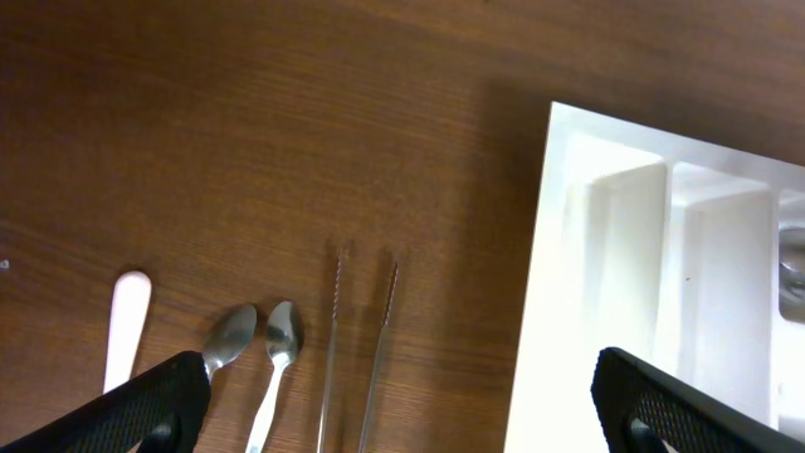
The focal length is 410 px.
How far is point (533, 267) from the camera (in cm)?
25.5
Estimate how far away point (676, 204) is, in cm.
32.5
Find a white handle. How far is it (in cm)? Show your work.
Position in the image: (132, 287)
Edge pixels: (109, 330), (140, 335)
Size in the image = √((140 - 109)² + (335 - 330)²) = 31 px
True size ≈ 2.0 cm
Distance = focal length × true size / size in the image = 410 × 2.0 / 31 = 26.5 cm
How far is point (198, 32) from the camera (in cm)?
31.8
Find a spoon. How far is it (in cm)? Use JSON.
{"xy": [283, 331], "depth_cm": 27.6}
